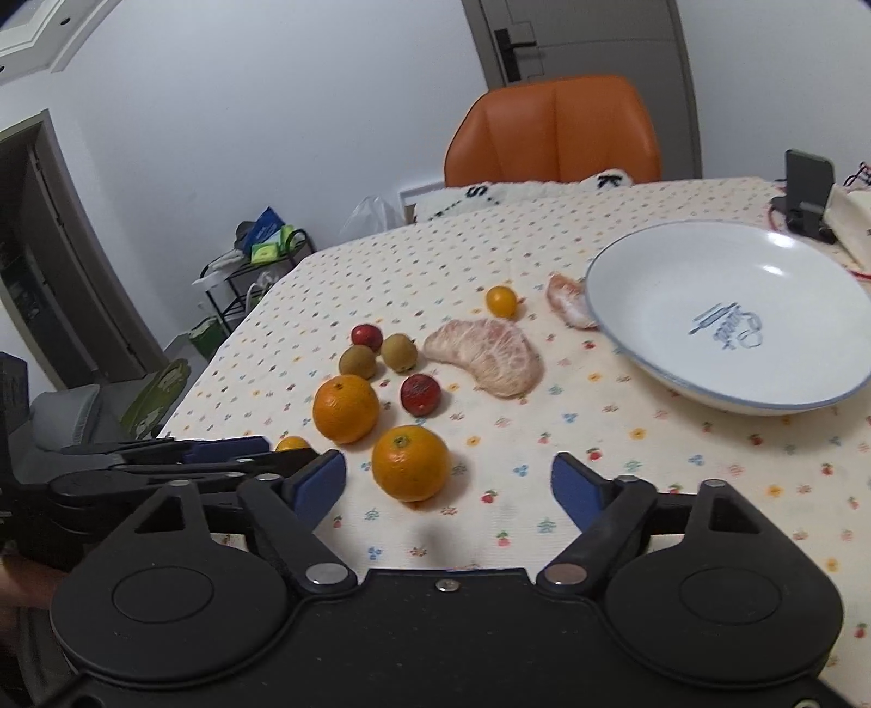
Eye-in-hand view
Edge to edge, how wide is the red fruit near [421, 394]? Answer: approx. 0.026 m
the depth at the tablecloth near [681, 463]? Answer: approx. 0.168 m
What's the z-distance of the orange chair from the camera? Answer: approx. 0.742 m
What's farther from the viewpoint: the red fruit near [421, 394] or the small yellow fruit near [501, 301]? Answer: the small yellow fruit
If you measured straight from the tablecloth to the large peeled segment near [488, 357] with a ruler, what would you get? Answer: approx. 0.131 m
